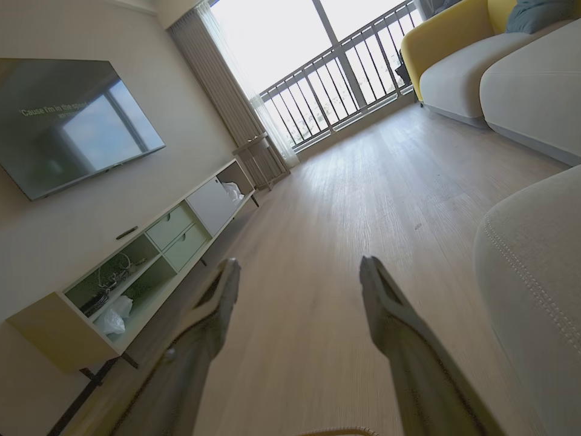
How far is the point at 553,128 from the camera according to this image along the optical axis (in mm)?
840

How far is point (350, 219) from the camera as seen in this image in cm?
150.1

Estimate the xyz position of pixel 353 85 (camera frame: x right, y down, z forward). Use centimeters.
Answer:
(69.1, -145.0, 325.0)

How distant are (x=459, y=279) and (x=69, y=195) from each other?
1.83 m

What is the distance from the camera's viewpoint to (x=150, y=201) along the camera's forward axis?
2.04 m

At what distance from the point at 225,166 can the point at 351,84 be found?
1.79 meters

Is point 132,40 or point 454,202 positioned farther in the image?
point 132,40

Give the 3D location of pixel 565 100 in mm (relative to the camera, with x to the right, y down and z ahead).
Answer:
(717, -306, 740)

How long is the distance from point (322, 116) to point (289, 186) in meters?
1.18

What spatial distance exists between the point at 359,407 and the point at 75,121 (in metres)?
2.00

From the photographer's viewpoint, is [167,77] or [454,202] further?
[167,77]

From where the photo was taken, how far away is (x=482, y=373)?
0.58m

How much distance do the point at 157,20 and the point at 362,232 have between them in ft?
10.63

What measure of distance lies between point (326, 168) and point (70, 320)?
2.06 meters

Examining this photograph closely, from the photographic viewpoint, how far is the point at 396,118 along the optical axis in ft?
9.06

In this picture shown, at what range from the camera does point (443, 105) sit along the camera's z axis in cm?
181.1

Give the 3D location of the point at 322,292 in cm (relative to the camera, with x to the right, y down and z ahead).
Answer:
(11.9, 27.4, 110.1)

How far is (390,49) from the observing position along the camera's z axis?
3.03m

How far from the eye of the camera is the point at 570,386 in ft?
0.80

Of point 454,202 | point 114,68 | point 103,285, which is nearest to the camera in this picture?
point 454,202

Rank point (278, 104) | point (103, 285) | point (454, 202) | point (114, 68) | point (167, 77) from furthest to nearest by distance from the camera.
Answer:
1. point (278, 104)
2. point (167, 77)
3. point (114, 68)
4. point (103, 285)
5. point (454, 202)

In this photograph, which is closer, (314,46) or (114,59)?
(114,59)

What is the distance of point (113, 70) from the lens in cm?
213.5
